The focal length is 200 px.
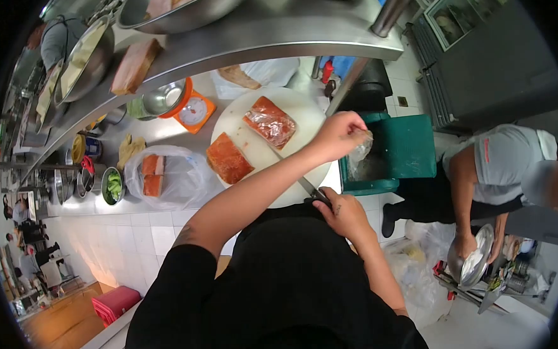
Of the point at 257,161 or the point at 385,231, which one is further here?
the point at 385,231

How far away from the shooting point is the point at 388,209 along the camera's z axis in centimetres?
131.5

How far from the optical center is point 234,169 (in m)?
0.521

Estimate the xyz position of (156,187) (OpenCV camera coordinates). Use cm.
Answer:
(-45.7, 4.2, 62.5)

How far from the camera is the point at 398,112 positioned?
145.8 centimetres

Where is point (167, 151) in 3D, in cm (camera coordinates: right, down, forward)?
(-39.6, -8.7, 61.3)

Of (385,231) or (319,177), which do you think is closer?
(319,177)

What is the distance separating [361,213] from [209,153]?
16.39 inches

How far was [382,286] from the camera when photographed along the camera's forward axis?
333 mm

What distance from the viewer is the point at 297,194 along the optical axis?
55.4 centimetres

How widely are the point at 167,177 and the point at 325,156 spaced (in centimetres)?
61.8

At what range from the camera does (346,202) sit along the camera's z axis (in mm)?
409

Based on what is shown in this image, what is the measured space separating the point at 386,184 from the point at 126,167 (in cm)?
96.9

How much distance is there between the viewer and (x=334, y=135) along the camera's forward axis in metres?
0.353

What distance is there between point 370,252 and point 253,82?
1.787 feet

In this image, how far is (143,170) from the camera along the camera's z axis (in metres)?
0.650

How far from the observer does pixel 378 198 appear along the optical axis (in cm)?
142.4

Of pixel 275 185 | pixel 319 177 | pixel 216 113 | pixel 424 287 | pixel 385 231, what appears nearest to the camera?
pixel 275 185

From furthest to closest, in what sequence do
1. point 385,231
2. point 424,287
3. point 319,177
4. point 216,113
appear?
1. point 385,231
2. point 424,287
3. point 216,113
4. point 319,177

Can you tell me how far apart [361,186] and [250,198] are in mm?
534

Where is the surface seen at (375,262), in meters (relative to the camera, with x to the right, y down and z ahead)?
(0.207, 0.188, 0.353)

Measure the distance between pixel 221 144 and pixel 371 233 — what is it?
436 mm
